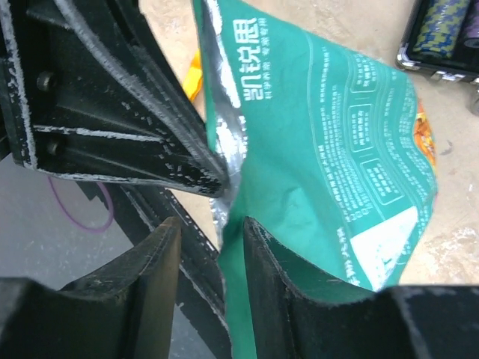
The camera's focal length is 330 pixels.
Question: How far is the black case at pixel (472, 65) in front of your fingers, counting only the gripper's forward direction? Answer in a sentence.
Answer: The along-axis distance from the fingertips to the black case works out to 27 cm.

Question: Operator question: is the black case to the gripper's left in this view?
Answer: no

